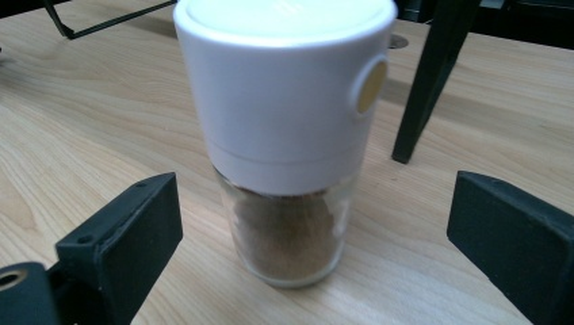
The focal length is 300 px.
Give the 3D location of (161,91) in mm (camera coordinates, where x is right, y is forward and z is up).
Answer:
(-112, 264, 64)

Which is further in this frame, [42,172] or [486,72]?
[486,72]

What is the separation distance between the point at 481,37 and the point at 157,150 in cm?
35.4

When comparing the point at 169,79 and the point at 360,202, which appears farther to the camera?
the point at 169,79

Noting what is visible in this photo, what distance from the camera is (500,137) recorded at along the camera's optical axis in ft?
0.679

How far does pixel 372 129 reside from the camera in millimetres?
218

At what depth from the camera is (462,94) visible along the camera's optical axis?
0.805 feet

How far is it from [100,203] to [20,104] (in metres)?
0.158

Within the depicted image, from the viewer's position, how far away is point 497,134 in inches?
8.24

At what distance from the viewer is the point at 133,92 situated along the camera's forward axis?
262 mm

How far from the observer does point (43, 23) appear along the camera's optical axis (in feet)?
1.280

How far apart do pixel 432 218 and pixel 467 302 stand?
0.149ft

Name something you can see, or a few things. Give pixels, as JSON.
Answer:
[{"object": "cap", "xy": [371, 85]}]

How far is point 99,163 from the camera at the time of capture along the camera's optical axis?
199 millimetres

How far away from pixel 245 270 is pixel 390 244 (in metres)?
0.076

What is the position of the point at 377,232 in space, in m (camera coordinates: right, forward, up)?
(0.049, 0.160, -0.038)

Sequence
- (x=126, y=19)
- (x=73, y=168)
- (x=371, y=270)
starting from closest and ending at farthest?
(x=371, y=270) → (x=73, y=168) → (x=126, y=19)

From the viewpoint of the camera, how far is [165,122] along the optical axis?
23.0 cm
